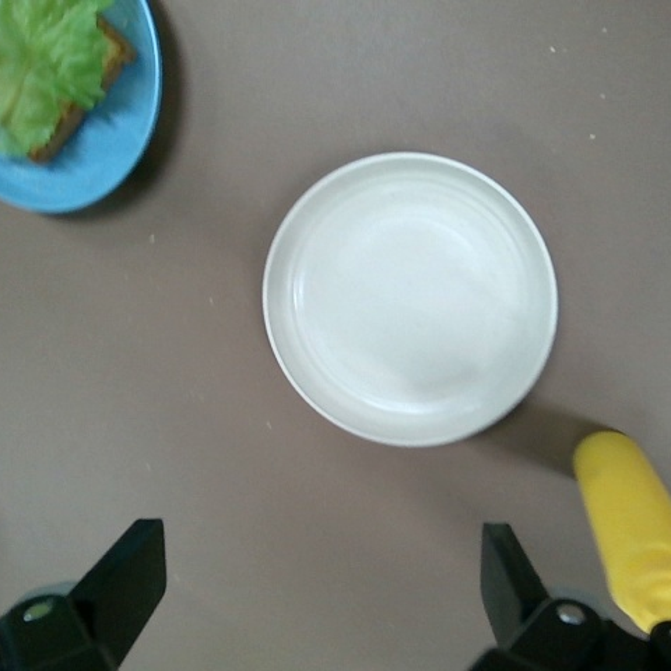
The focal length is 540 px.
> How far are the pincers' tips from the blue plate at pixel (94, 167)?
35.0 cm
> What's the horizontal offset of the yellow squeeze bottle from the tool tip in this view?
14.5 cm right
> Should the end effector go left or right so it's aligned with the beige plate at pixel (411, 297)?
right
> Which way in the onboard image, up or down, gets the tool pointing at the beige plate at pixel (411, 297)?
up
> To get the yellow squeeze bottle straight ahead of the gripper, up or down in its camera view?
down
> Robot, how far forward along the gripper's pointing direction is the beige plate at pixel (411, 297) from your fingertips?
22.5 cm
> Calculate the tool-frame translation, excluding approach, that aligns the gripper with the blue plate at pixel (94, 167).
18.5 cm left; 15.7 cm up
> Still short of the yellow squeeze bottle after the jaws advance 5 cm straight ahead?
yes
